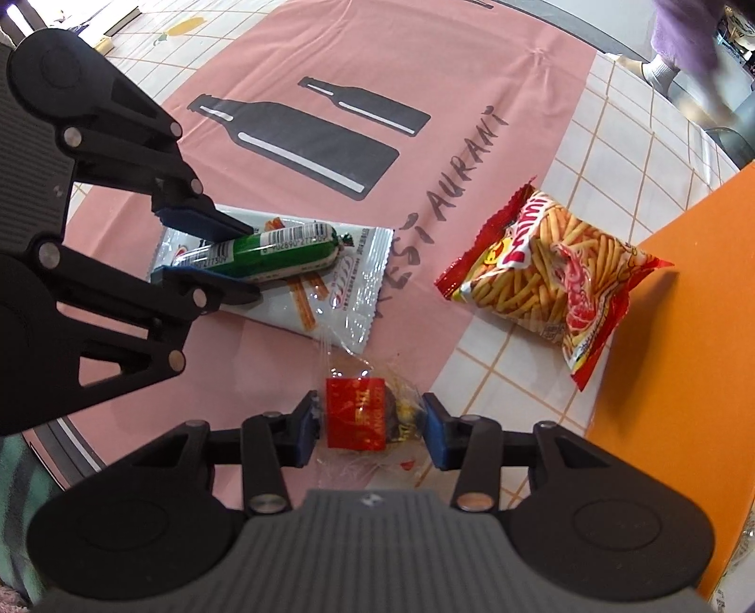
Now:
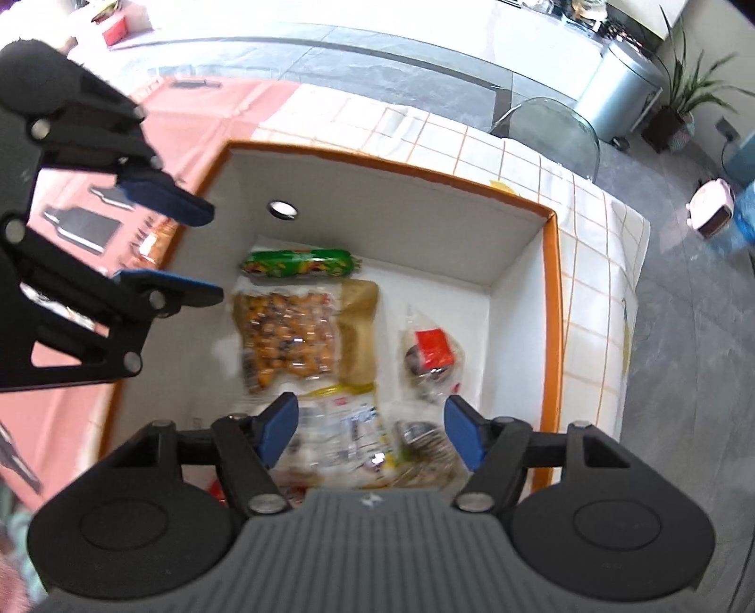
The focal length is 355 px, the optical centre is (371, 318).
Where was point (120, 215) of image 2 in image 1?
[390, 138]
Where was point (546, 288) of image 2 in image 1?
out of view
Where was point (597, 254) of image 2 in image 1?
out of view
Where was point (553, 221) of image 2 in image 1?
out of view
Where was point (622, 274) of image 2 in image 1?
out of view
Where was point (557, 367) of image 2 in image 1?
out of view
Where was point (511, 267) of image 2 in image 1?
out of view
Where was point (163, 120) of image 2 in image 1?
[419, 19]
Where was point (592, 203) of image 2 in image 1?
out of view
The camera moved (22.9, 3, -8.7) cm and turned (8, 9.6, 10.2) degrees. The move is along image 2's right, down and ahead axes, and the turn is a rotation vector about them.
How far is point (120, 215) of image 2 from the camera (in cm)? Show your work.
Same point in image 1: (390, 138)
Lens distortion: too large to triangulate
Estimated depth ≈ 29.6 cm
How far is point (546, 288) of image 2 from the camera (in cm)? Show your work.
Same point in image 1: out of view, so can't triangulate
Estimated depth ≈ 19.0 cm
